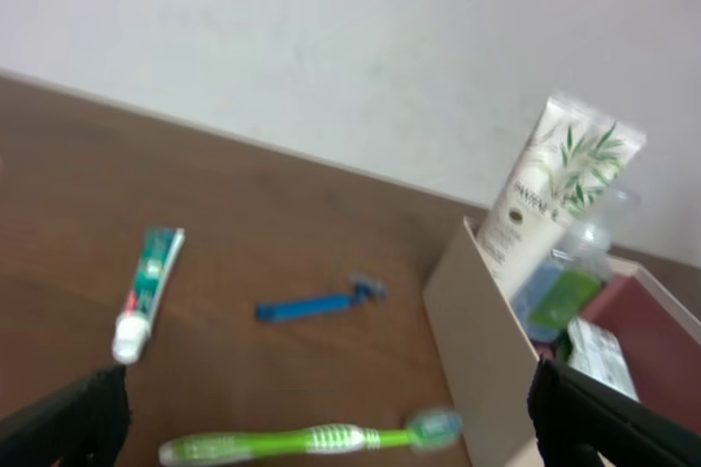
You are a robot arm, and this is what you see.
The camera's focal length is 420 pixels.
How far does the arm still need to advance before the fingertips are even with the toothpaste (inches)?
6.9 inches.
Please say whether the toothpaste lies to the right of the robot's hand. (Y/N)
N.
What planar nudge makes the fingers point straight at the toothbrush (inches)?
Left: 0.3 inches, down: 5.8 inches.
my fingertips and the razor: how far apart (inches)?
10.1 inches.
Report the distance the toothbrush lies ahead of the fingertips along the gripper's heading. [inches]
3.9 inches.
